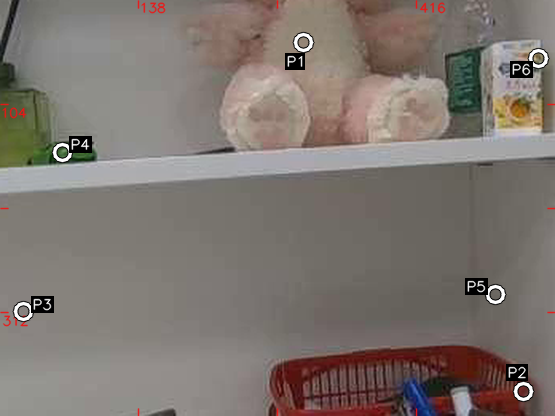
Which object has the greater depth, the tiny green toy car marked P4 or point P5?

point P5

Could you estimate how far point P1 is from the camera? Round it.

~60 centimetres

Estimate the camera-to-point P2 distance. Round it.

~58 centimetres

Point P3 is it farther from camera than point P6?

yes

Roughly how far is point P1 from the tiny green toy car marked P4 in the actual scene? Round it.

~24 centimetres

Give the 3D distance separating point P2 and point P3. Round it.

~54 centimetres

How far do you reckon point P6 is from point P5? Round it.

~27 centimetres

